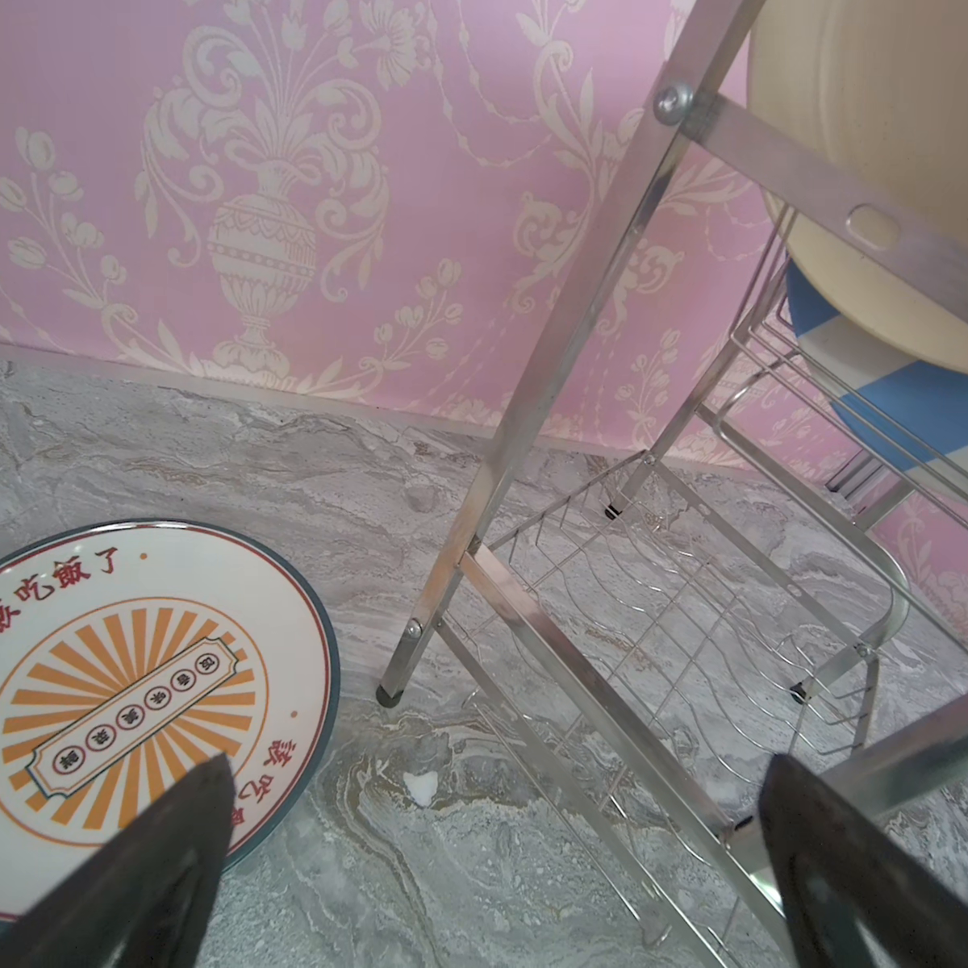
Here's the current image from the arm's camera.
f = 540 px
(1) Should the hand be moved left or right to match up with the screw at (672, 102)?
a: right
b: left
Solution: a
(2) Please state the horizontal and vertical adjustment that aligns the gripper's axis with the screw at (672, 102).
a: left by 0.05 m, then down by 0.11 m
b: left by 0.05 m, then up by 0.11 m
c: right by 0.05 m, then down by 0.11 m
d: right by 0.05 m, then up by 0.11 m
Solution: d
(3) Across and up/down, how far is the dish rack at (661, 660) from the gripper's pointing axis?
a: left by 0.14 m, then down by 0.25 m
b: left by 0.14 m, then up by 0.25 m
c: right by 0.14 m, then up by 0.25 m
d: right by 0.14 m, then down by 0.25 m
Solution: d
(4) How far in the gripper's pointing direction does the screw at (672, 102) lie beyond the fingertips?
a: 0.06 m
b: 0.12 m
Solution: b
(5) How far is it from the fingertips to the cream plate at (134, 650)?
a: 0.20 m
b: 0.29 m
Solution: b
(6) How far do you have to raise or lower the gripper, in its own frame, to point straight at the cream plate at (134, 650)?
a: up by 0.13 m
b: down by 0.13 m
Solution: b
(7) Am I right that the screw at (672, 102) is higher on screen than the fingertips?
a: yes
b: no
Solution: a
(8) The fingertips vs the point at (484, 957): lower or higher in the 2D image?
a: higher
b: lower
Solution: a
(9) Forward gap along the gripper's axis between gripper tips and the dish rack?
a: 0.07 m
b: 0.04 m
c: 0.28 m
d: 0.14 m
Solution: c
